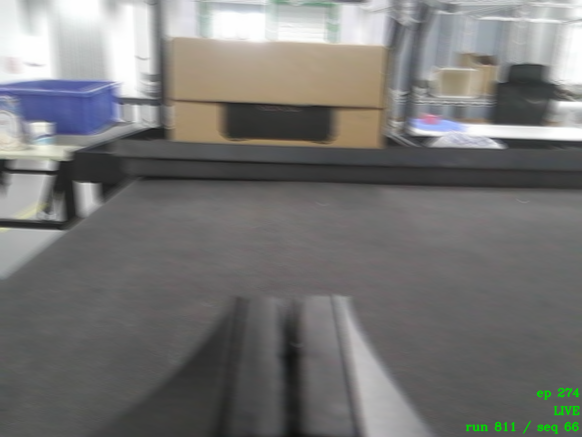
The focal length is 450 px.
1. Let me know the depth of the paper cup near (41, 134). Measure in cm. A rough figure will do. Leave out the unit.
132
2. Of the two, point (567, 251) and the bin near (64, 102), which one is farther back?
bin near (64, 102)
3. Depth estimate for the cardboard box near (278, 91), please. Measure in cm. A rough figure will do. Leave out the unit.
91
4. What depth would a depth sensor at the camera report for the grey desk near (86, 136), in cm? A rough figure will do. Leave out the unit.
138
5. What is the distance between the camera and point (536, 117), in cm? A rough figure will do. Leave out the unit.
275
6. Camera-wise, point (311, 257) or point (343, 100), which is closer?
point (311, 257)
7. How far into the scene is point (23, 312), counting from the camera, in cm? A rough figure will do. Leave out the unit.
43
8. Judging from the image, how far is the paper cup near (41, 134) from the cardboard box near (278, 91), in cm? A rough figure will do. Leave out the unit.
80
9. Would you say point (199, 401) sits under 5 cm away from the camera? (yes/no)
no
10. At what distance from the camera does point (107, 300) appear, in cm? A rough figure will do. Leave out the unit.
46
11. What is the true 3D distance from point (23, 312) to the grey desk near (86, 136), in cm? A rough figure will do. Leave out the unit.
105
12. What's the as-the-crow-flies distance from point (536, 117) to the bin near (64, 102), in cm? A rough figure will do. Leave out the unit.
261
